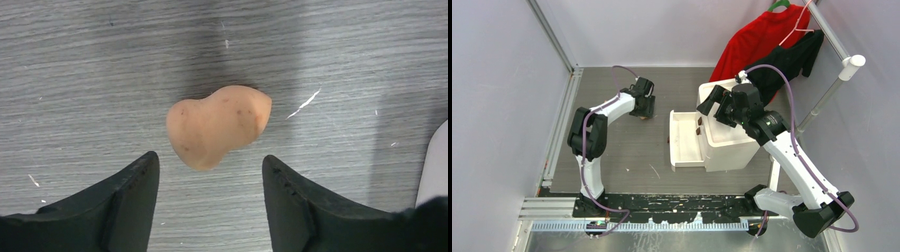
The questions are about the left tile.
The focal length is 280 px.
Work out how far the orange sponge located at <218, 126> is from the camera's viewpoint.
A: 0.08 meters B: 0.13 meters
B

